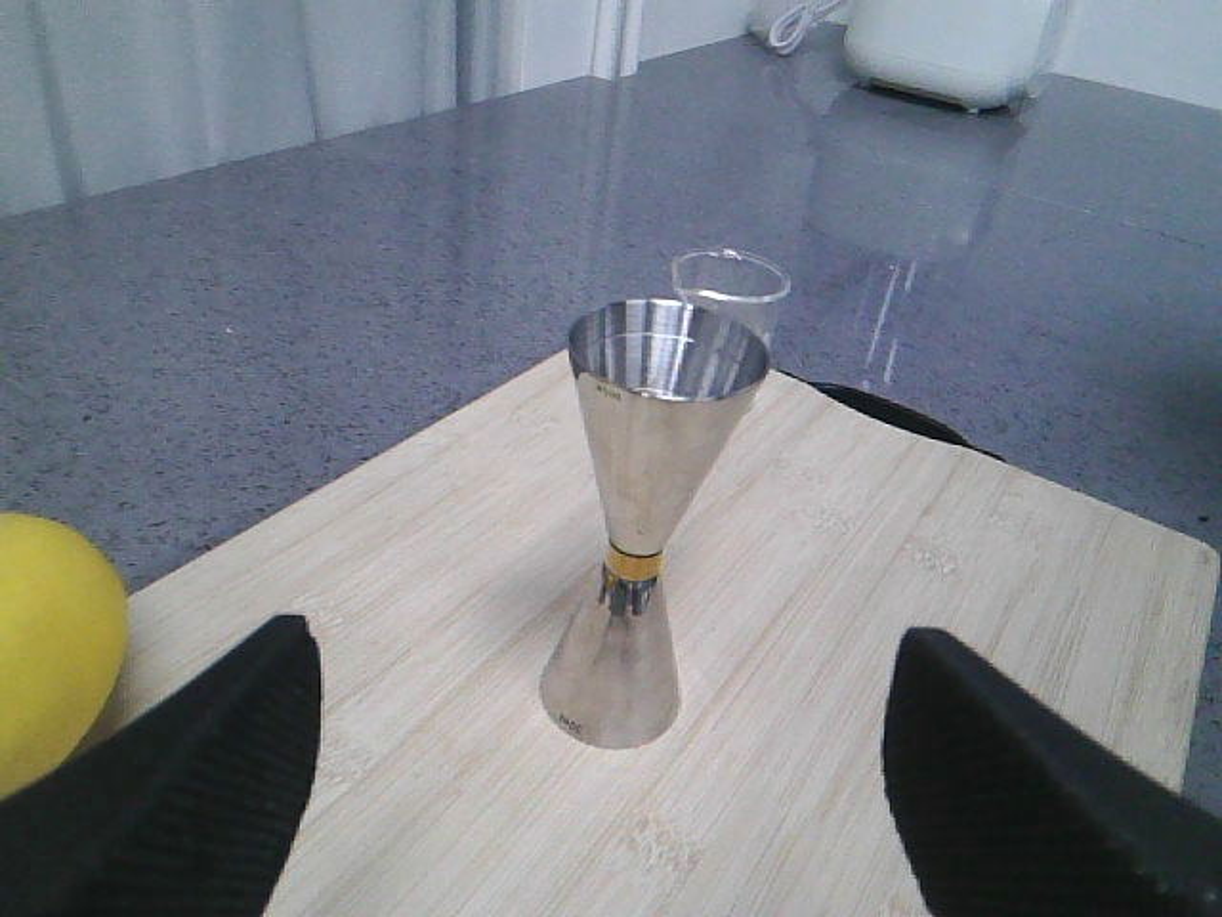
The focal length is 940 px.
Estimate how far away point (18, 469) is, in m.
0.355
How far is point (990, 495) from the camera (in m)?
0.382
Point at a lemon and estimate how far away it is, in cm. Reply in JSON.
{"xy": [62, 591], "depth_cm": 21.4}
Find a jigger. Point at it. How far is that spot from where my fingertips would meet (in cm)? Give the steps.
Where the fingertips would meet: pixel (608, 688), depth ≈ 11.6 cm
Jigger: pixel (669, 373), depth ≈ 23.4 cm
Ahead = object depth − fingertip depth = 23.4 − 11.6 = 11.8 cm
Right of the fingertips ≈ 1.5 cm
Down from the fingertips ≈ -4.5 cm
Distance = √(ahead² + right² + down²) = √(11.8² + 1.5² + (-4.5)²) = 12.7 cm
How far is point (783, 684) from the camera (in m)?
0.286
